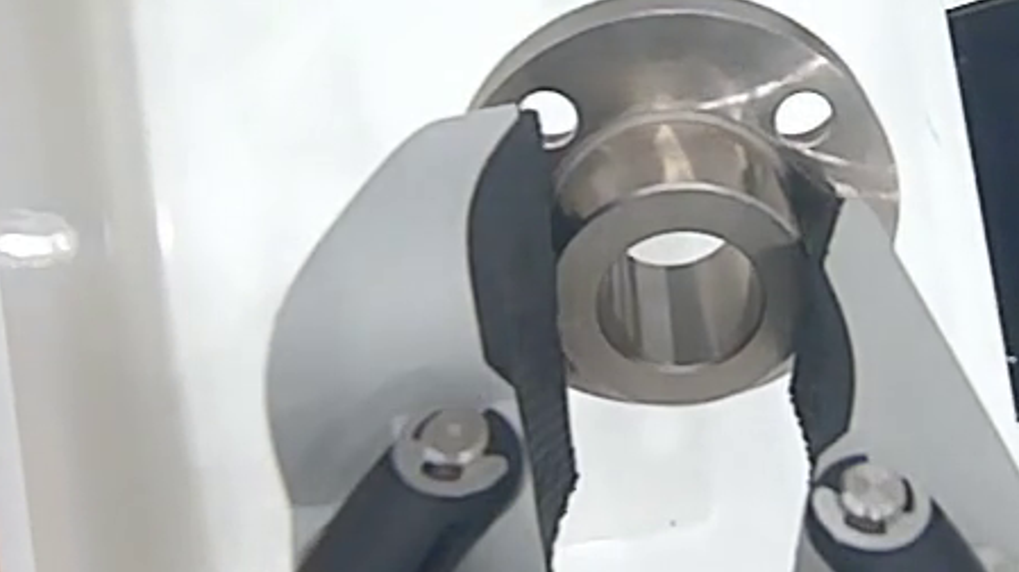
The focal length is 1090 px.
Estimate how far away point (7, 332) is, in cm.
25.9
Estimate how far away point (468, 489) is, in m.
0.088
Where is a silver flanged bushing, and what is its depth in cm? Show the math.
Pixel: (681, 112)
Edge pixels: (557, 234), (880, 125)
Span in pixels = √((880 - 557)² + (234 - 125)²) = 341 px
Actual span ≈ 4.1 cm
Depth = focal length × actual span / span in pixels = 1090 × 4.1 / 341 = 13.1 cm
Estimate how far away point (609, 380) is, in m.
0.134
